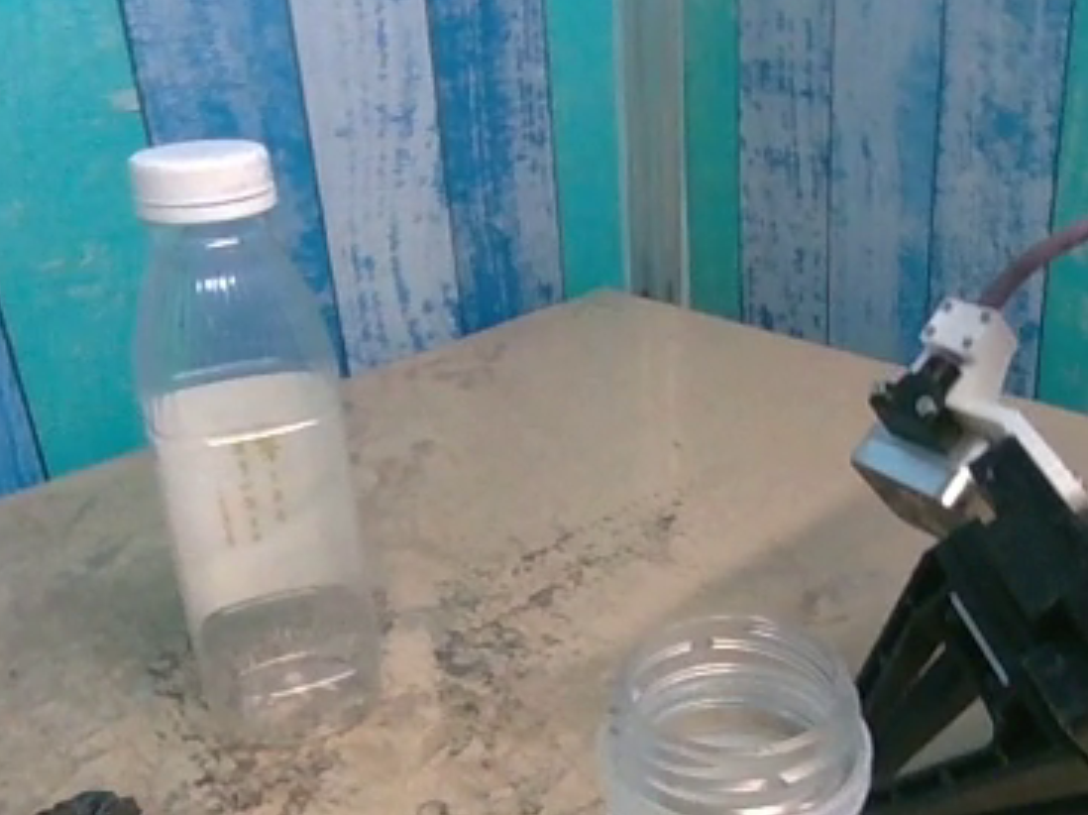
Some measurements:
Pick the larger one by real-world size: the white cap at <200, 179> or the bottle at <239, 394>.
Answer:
bottle
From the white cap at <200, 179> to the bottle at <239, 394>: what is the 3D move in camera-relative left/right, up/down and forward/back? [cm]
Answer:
right by 0.3; down by 6.0; forward by 2.2
